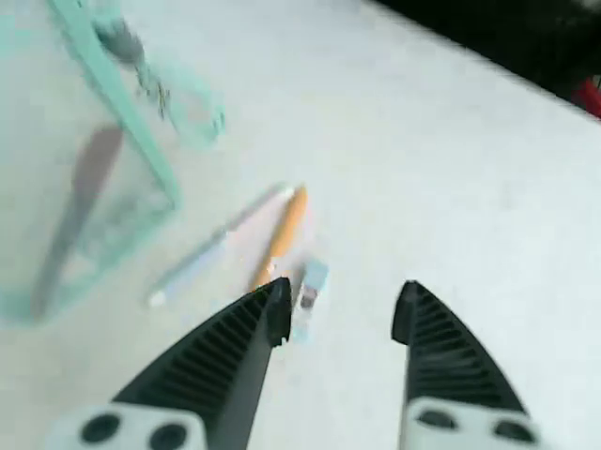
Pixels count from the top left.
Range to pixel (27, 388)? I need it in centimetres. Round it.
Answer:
30 cm
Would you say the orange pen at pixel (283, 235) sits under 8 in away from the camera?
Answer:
No
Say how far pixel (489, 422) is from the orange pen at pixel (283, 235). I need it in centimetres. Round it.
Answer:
28 cm
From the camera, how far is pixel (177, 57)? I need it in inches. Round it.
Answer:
16 in
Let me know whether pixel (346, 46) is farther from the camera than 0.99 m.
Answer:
No
